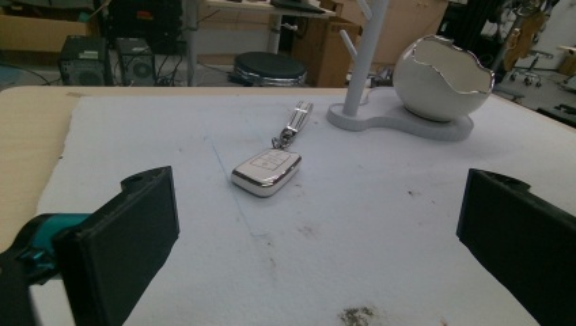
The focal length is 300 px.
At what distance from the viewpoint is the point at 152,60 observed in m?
1.505

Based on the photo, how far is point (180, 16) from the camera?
8.049 ft

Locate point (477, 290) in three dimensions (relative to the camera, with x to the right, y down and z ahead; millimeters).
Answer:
(134, 90, 208)

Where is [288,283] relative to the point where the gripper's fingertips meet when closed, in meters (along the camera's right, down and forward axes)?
(-0.009, 0.070, 0.075)

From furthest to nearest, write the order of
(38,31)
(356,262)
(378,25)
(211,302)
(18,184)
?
1. (38,31)
2. (378,25)
3. (18,184)
4. (356,262)
5. (211,302)

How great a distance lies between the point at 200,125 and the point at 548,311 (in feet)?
1.068

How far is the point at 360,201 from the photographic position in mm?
270

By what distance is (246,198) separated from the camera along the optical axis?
24.9cm

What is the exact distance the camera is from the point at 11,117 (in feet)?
1.066

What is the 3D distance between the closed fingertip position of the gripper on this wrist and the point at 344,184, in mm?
182

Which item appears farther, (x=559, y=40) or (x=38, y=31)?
(x=559, y=40)

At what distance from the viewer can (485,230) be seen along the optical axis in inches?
3.23

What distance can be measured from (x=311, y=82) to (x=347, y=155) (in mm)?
2284

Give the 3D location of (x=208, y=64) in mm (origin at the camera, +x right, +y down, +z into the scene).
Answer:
(-664, -821, 2452)

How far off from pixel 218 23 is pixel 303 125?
2078 mm

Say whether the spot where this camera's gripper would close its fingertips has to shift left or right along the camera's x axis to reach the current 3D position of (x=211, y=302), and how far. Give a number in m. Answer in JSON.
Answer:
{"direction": "left", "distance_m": 0.054}

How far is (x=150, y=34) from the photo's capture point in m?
2.439

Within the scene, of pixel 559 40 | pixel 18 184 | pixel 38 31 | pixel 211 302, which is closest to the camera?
pixel 211 302

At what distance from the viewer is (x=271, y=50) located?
2033mm

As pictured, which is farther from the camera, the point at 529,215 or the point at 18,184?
the point at 18,184

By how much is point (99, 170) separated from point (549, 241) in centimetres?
28.4

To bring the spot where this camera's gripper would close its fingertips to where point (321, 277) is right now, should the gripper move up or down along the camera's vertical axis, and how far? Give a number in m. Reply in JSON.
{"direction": "down", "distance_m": 0.069}

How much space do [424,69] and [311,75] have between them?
7.207ft

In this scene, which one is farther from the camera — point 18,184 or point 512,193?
point 18,184

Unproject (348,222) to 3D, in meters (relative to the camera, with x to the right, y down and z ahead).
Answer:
(0.050, 0.049, 0.245)

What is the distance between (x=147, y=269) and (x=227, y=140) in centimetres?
25.6

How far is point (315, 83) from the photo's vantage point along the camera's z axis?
2.471m
